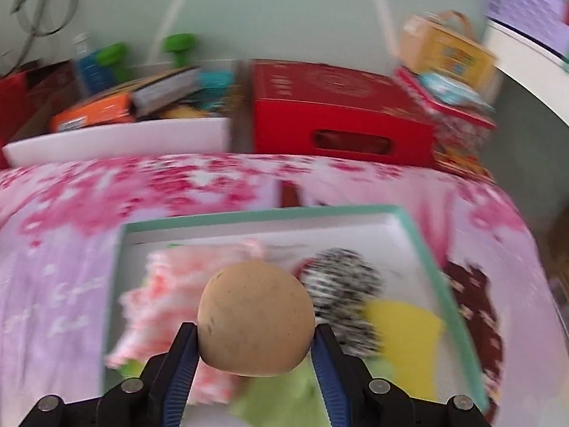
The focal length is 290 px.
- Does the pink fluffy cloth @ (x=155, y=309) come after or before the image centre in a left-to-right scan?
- before
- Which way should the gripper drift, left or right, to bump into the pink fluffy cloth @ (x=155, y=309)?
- left
